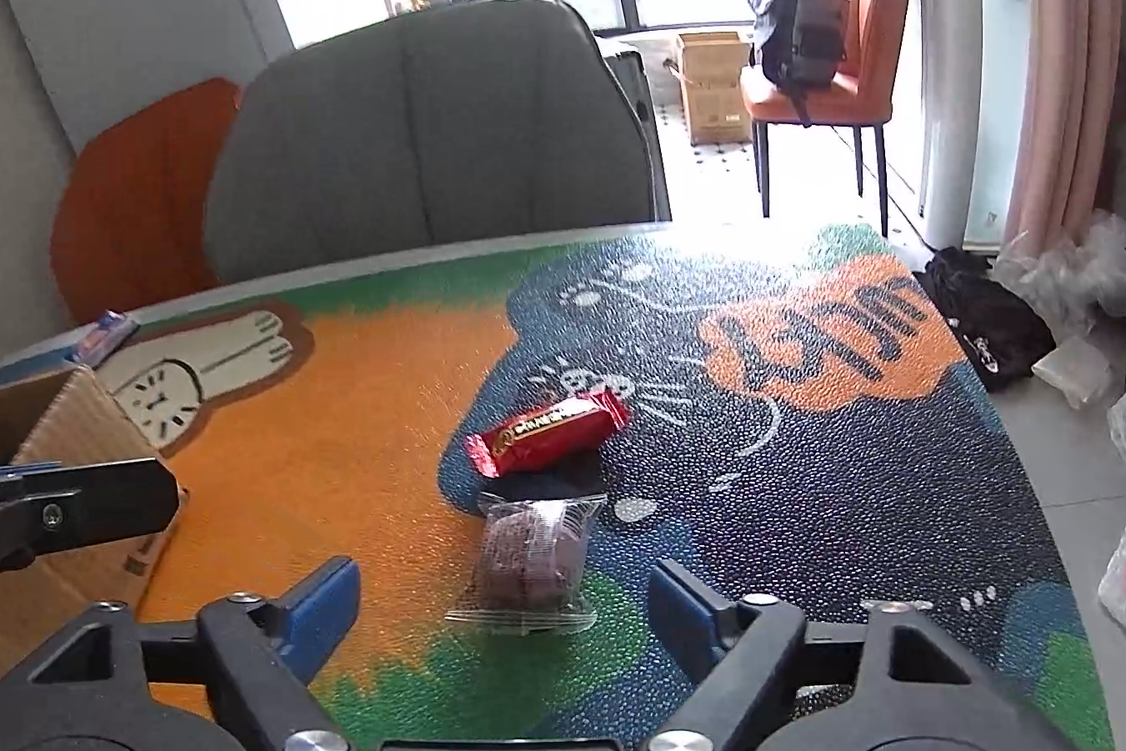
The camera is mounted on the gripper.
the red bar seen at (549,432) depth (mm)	266
